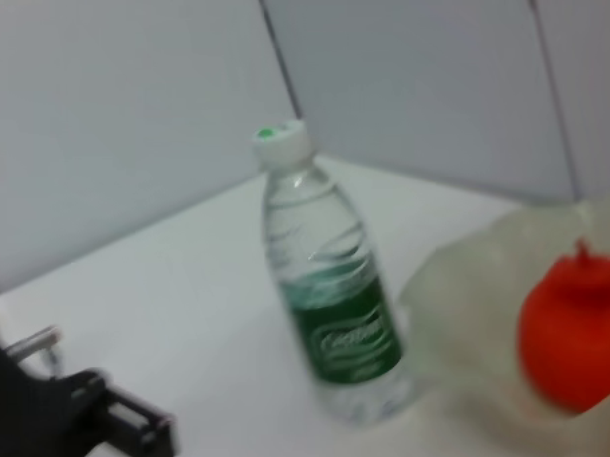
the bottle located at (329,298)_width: 58 mm
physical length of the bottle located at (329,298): 177 mm
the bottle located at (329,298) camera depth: 436 mm
